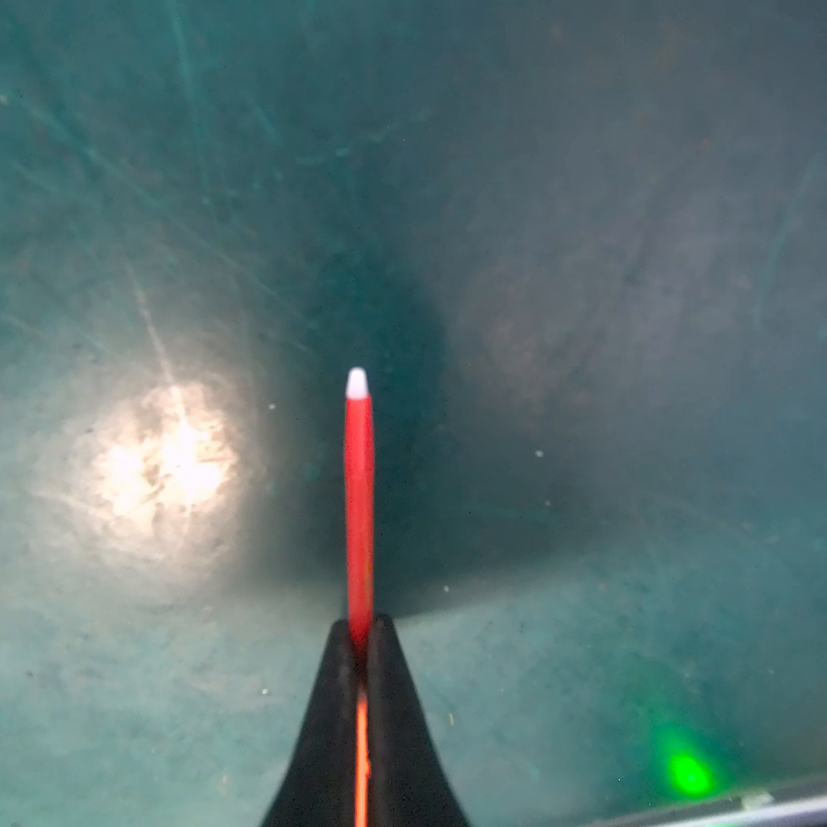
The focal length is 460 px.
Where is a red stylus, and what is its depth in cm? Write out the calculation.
Location: (358, 386)
Edges: (359, 368), (359, 661)
Span in pixels = 661 - 368 = 293 px
Real span ~ 5.5 cm
Distance = focal length * real span / span in pixels = 460 * 5.5 / 293 = 8.6 cm
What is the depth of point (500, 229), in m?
0.07
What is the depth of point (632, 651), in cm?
10.9
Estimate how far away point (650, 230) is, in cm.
7.4
